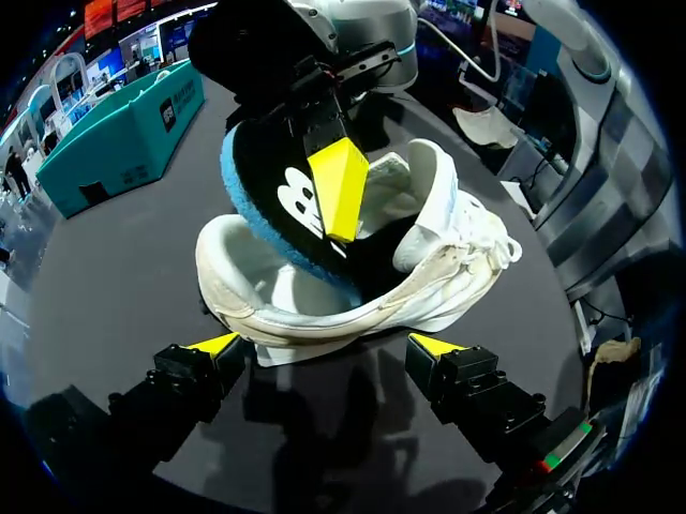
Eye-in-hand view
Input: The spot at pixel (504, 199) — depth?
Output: 31.7 cm.
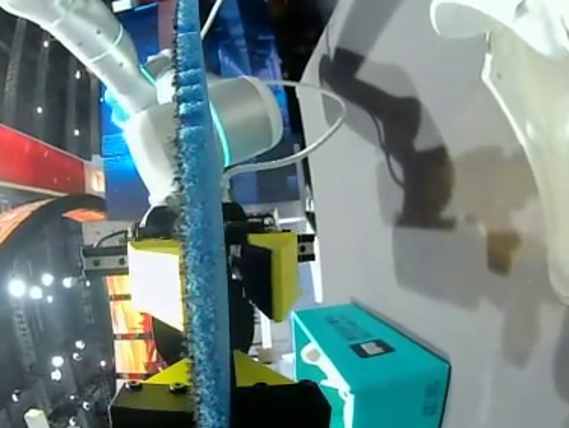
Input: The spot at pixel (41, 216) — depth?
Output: 430.7 cm.
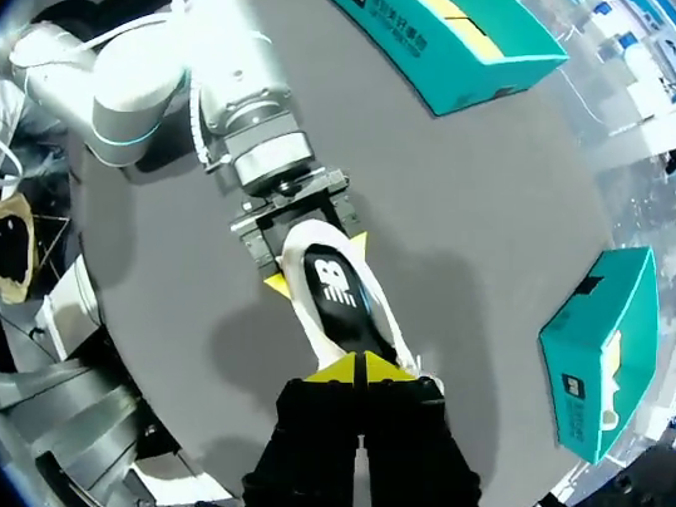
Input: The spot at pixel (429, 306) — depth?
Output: 33.4 cm.
